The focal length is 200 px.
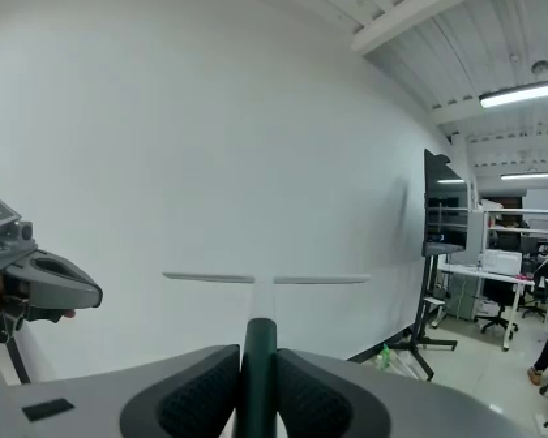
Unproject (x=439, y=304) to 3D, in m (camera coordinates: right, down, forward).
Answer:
(1.256, 0.593, 1.153)

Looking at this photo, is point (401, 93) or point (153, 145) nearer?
point (153, 145)

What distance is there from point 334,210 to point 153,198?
93.8 centimetres

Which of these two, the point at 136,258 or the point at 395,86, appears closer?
the point at 136,258

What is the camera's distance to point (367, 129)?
1345mm

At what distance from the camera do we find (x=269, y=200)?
94.4cm

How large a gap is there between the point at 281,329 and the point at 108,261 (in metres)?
0.871

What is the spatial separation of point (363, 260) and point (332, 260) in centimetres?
30.6

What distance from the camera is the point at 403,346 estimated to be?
131.3 cm

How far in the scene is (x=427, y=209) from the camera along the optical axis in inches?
42.49

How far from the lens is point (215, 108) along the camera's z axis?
2.755ft

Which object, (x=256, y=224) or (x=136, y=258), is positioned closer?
(x=136, y=258)

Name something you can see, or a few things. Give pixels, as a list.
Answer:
- squeegee [257, 420]

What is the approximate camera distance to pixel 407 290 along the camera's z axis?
5.271 feet

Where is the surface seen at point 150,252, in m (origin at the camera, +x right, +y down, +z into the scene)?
(-0.484, 0.119, 0.686)

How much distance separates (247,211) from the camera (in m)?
0.888

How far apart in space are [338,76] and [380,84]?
589mm

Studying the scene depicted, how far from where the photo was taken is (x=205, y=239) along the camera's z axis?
2.603 feet
